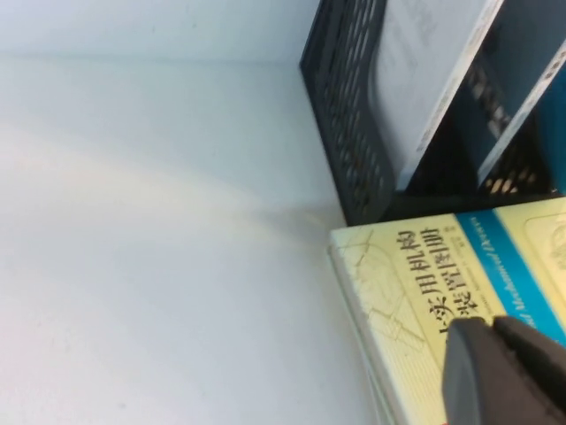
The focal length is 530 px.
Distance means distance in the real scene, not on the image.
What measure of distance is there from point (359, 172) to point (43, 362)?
1.032 ft

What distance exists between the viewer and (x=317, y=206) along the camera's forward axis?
0.55 m

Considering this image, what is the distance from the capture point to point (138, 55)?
1.967ft

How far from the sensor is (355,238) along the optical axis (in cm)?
41.2

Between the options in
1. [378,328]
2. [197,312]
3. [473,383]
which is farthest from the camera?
[197,312]

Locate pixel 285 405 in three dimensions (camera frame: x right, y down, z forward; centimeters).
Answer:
(0.4, 14.7, 42.6)

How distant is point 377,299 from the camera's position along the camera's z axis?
38.6cm

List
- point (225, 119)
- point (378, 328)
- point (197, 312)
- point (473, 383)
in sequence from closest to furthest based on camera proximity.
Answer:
point (473, 383), point (378, 328), point (197, 312), point (225, 119)

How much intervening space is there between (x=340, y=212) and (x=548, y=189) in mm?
196

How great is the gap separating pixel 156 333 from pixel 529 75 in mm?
350

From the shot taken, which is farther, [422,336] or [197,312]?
[197,312]

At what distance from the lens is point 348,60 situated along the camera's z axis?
0.53 meters

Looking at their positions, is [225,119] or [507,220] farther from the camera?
[225,119]

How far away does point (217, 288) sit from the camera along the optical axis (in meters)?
0.47

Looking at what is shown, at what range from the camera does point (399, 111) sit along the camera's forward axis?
45.6 centimetres

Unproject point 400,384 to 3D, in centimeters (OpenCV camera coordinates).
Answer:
(7.9, 10.9, 35.4)

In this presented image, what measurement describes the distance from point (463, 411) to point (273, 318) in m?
0.37

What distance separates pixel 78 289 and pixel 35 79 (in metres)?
0.24

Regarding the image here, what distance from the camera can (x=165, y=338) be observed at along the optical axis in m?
0.43

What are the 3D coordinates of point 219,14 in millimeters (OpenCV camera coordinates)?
(-65, -221, 580)

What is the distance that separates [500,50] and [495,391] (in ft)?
1.35

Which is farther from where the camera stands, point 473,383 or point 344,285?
point 344,285

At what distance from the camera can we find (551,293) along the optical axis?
0.43m
